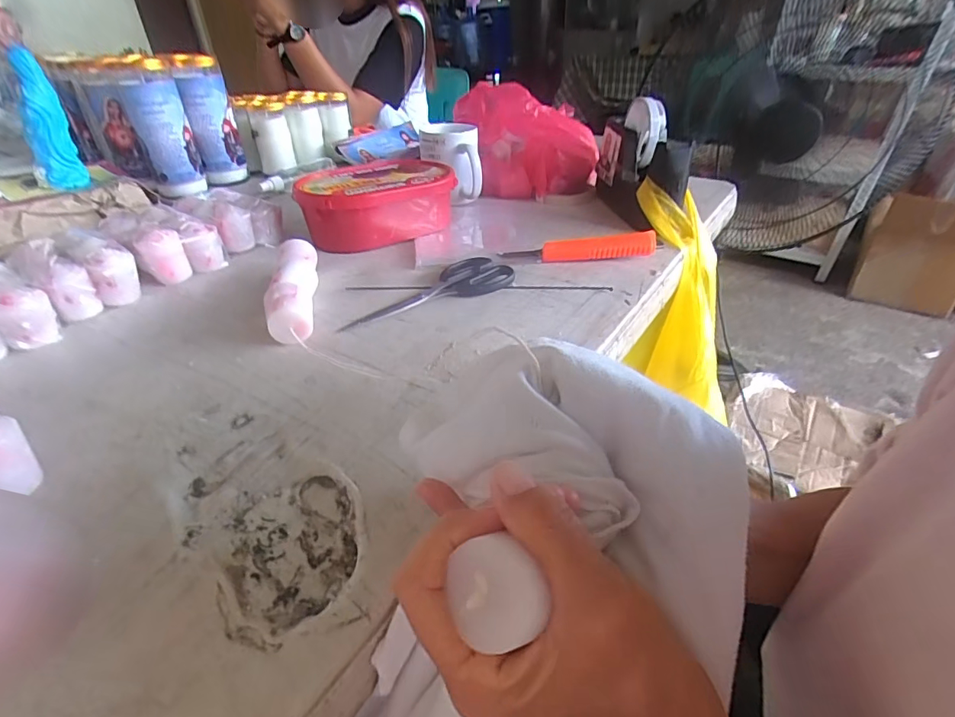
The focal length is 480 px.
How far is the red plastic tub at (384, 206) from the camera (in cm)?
60.0
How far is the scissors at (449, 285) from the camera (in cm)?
46.2
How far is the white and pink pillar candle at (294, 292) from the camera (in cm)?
44.0
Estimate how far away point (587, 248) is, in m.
0.51
